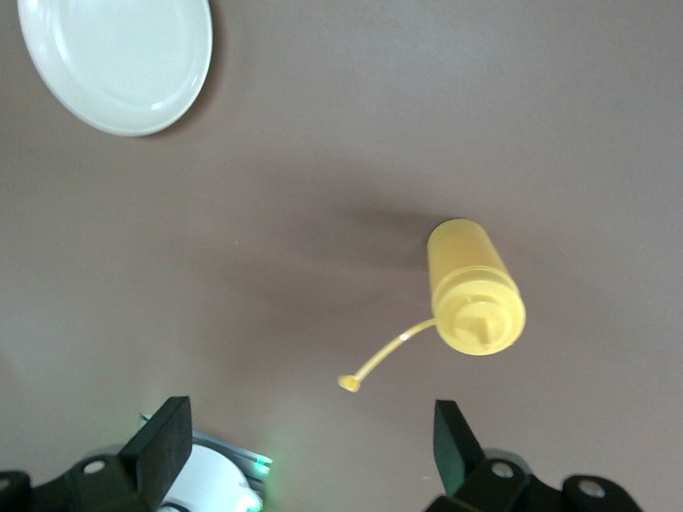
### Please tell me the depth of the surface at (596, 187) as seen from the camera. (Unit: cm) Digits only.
40.2

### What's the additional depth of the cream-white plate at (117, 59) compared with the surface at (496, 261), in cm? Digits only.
10.1

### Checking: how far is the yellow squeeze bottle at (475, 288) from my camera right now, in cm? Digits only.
28.3

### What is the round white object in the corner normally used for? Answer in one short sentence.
It is normally used for serving food.

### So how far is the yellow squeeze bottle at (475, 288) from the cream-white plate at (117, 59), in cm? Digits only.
41.9

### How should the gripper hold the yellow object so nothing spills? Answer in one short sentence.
Grip it gently around its body without squeezing hard.

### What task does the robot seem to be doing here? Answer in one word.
Grasping

